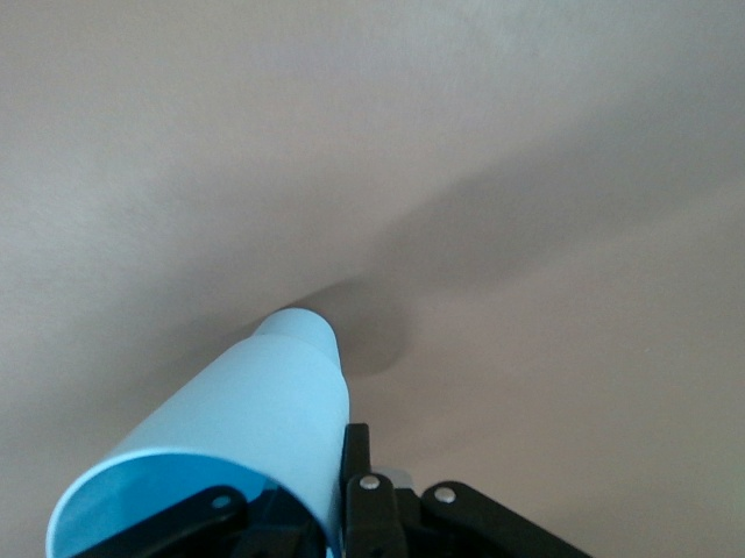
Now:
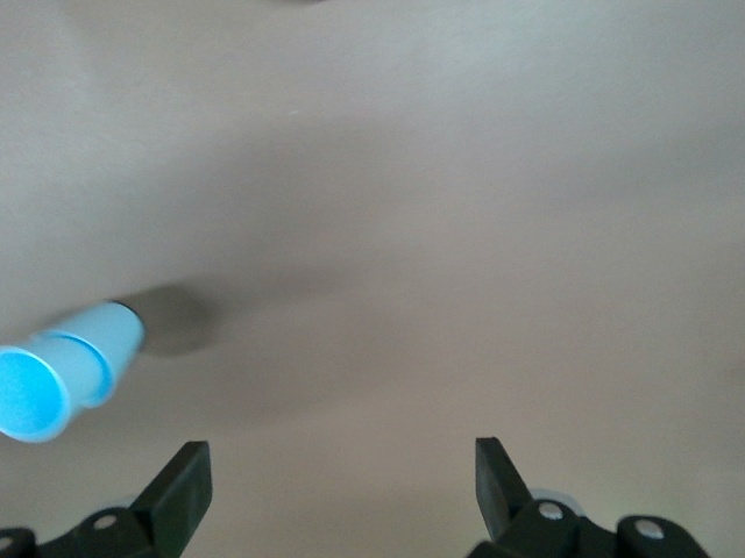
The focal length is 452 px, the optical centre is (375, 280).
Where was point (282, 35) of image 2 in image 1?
out of view
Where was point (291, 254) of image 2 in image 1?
[542, 187]
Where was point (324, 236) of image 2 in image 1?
[591, 150]
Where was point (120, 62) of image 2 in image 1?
out of view
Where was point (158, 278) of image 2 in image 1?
[349, 261]
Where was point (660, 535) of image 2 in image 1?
on the gripper
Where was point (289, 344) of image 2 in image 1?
[538, 326]
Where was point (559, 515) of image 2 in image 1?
on the gripper
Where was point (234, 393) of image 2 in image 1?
[460, 410]
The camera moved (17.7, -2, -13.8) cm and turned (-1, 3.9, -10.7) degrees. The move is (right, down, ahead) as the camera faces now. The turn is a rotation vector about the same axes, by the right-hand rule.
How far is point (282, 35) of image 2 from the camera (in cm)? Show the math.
In image 1: out of view, so can't triangulate
Estimated depth ≈ 35.9 cm
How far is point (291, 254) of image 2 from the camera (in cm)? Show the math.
In image 1: (542, 187)
Lens distortion: small
Corrected for the turn = (542, 187) rotated by (1, -3.9, 10.7) degrees = (523, 210)
Shift in x = 523 - 291 = 232 px
Pixels from centre = 523 - 375 = 148 px
Depth = (focal length * move right - pixels from centre * move ahead) / shift = (452 * 17.7 - 148 * (-13.8)) / 232 = (8000.4 - (-2042.4)) / 232 = 10042.8 / 232 = 43.3 cm
